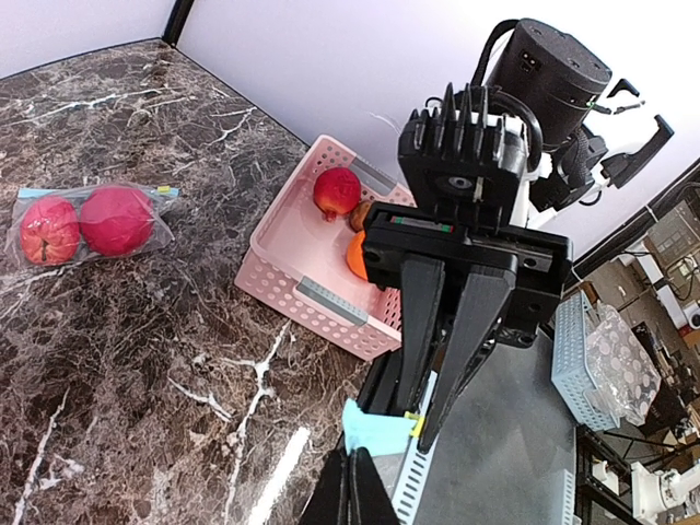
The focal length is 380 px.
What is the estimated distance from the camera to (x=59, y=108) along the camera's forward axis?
0.41 metres

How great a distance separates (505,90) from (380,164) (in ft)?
1.87

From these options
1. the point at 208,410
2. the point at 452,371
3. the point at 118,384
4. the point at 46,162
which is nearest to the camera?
the point at 452,371

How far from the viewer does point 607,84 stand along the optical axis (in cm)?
13.9

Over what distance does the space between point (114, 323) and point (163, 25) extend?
27.92 inches

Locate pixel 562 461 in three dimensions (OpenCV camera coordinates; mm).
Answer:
(412, 366, 546)

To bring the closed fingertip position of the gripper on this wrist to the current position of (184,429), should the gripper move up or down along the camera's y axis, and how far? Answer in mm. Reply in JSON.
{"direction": "down", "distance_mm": 95}

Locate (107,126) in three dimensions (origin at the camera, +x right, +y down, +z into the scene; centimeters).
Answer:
(-33.3, -19.6, 44.1)

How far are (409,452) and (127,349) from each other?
1.085 feet

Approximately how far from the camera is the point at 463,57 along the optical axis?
55.1cm

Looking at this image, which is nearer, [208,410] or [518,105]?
[518,105]

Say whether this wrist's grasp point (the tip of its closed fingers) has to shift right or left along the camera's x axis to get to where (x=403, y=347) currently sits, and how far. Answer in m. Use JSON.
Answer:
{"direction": "right", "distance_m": 0.023}

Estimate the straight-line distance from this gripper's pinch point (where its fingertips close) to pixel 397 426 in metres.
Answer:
0.03

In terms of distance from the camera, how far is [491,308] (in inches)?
5.55

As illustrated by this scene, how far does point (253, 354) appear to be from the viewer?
1.252ft

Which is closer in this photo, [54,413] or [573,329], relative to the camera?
[54,413]

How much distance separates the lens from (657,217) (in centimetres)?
52.2

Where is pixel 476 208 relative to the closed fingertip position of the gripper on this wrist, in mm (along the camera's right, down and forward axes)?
(42, -72, 24)

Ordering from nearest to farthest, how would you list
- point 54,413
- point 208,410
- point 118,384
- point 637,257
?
1. point 54,413
2. point 118,384
3. point 208,410
4. point 637,257

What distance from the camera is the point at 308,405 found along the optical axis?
0.38m

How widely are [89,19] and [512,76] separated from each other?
27.92 inches

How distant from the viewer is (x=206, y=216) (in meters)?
0.45

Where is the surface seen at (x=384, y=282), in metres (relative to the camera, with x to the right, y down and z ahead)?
(0.023, 0.010, 0.194)

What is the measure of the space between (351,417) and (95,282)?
0.34 metres

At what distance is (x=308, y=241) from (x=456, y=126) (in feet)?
1.45

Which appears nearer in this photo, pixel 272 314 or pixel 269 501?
pixel 269 501

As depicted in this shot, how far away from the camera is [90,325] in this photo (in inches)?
11.78
